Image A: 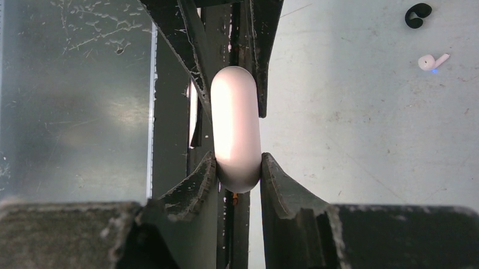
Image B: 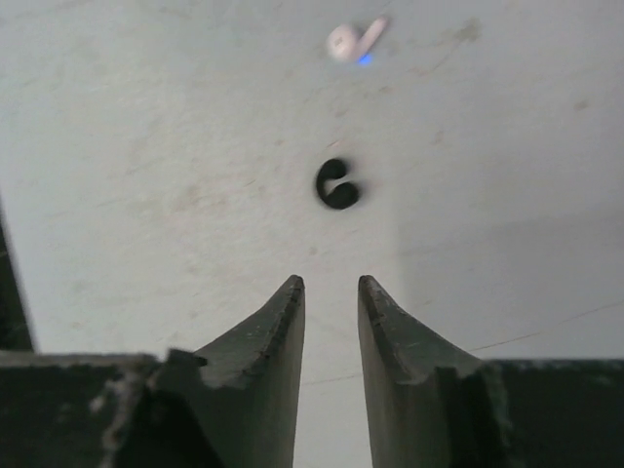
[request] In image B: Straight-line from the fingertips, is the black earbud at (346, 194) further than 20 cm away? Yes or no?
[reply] No
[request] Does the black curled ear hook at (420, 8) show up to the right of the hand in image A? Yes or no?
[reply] Yes
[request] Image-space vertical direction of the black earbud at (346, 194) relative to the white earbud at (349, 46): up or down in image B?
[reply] Down
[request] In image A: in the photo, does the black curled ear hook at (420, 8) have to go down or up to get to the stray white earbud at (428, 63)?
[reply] Down
